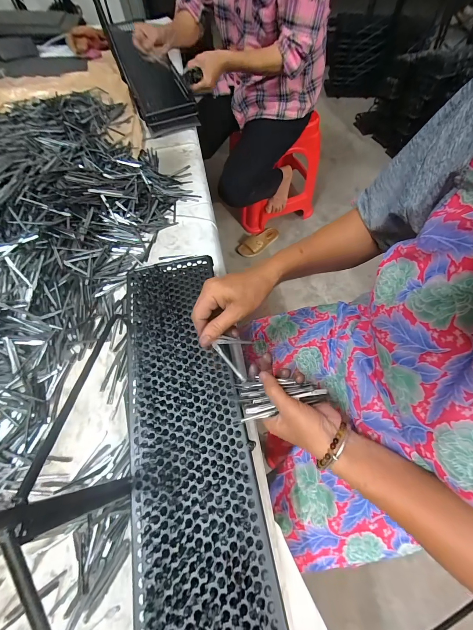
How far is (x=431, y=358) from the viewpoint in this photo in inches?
9.87

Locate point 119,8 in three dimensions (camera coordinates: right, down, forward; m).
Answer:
(-0.559, -1.472, 1.174)

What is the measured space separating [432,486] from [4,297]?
0.644m

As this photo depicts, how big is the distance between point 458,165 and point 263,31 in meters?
0.834

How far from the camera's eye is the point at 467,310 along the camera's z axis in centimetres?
22.3

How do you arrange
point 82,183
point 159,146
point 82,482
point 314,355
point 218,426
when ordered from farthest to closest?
point 159,146
point 82,183
point 314,355
point 82,482
point 218,426

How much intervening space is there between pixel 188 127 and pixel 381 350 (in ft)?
2.587

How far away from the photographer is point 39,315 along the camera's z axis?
0.477 metres

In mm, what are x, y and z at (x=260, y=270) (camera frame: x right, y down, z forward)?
(31, -60, 337)

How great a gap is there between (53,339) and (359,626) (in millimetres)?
1045

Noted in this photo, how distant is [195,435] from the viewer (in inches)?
13.64

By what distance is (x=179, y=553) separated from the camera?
302 mm

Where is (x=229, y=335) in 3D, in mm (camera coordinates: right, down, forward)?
(-8, 24, 354)

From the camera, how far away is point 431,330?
25.3 centimetres

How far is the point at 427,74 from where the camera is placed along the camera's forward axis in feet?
3.894

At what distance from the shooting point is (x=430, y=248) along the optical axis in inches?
9.87

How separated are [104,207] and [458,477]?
68.2 centimetres

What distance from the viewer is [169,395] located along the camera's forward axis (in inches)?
14.39

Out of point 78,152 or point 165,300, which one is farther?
point 78,152

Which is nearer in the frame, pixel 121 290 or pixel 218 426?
pixel 218 426

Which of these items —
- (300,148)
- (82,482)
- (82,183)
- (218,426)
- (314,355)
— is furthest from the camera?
(300,148)

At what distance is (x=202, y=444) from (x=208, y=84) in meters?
0.834

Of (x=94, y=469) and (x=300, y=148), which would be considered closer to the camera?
(x=94, y=469)
